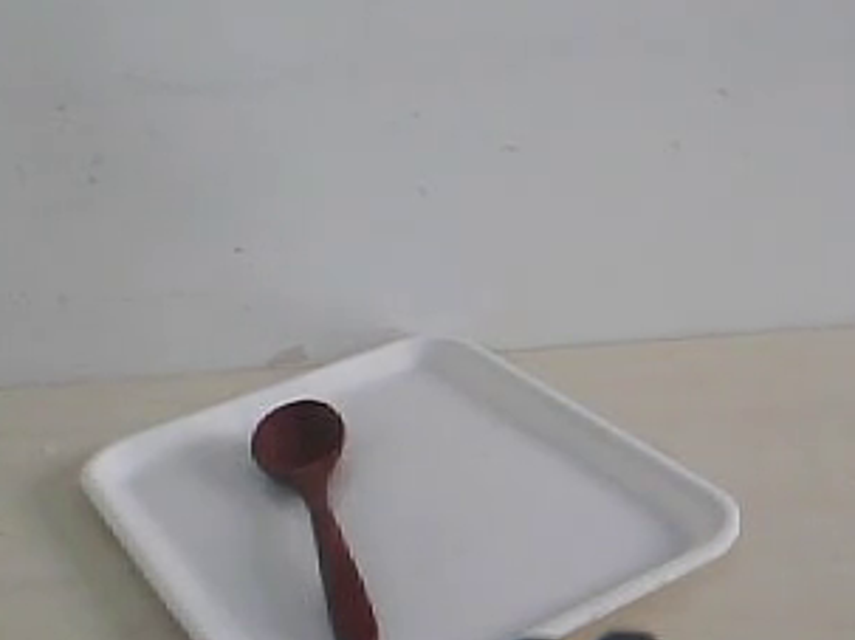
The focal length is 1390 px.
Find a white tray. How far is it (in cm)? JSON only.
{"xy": [503, 514], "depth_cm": 55.8}
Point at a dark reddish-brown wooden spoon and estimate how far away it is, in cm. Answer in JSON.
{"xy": [297, 444], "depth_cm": 60.6}
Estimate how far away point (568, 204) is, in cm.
66.9
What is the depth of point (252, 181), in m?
0.670
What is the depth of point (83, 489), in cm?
61.5
